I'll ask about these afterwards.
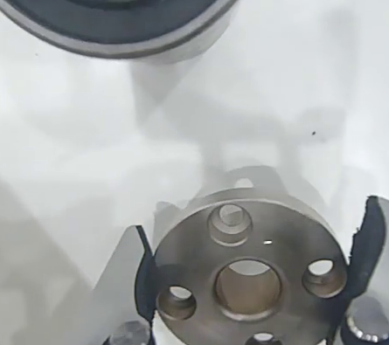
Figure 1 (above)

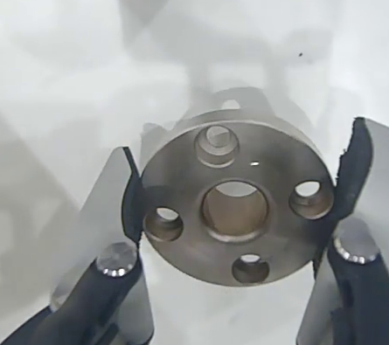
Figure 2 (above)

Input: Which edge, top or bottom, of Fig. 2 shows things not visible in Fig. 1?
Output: bottom
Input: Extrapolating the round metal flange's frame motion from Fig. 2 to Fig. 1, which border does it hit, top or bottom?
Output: bottom
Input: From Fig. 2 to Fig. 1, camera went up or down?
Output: up
